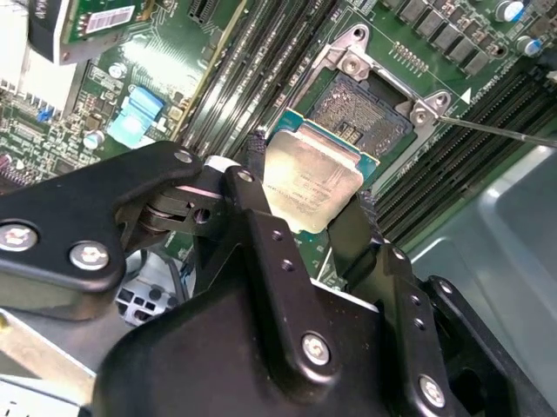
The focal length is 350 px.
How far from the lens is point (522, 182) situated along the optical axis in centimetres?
19.2

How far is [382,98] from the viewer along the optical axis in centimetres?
17.9

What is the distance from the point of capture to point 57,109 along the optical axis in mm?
190

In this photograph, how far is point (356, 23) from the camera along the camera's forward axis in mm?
160

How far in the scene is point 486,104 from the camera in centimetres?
17.5

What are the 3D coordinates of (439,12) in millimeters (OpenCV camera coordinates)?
(74, -88, 155)

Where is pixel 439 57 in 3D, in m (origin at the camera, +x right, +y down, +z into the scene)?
(0.079, -0.073, 0.167)

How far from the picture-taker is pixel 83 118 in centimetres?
19.5

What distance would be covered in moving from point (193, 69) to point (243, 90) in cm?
2.8

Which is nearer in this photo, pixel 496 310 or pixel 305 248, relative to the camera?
pixel 496 310

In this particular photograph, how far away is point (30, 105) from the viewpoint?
7.58 inches

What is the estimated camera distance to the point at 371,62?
166mm

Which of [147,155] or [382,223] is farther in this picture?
[382,223]

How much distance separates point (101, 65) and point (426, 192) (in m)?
0.197

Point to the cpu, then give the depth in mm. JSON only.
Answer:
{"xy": [318, 168], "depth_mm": 141}

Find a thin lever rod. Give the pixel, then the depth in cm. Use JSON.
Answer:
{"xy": [501, 131], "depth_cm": 14.2}

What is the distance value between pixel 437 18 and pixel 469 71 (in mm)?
32

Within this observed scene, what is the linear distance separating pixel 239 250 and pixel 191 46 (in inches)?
5.03

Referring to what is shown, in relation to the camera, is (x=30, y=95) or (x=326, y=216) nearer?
(x=326, y=216)
